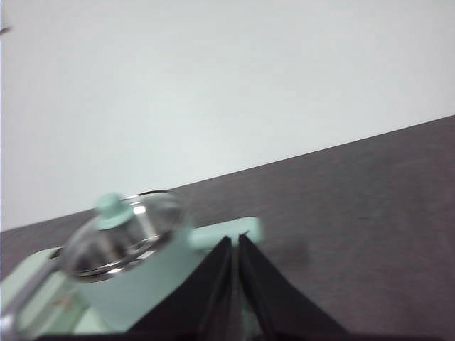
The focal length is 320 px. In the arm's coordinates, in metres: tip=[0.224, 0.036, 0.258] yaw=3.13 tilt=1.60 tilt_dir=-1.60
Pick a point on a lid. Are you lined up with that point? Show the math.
Lid: at (133, 226)
Going straight down, the gripper lands: below the image
Error right in the image ~ -0.149 m
Error up in the image ~ 0.219 m
Image right, in the arm's axes = (cos(yaw), sin(yaw)) = (cos(3.13), sin(3.13)) = (-1.000, 0.012)
Image up, in the arm's axes = (-sin(yaw), cos(yaw)) = (-0.012, -1.000)
Move = error right * image right + error up * image up = -0.149 * (-1.000, 0.012) + 0.219 * (-0.012, -1.000) = (0.146, -0.221) m
Target = tip + move = (0.224, 0.036) + (0.146, -0.221) = (0.370, -0.185) m
Distance to move = sqrt(0.146**2 + (-0.221)**2) = 0.265 m
Lined up (within 0.02 m)? 0.265 >= 0.02, so no
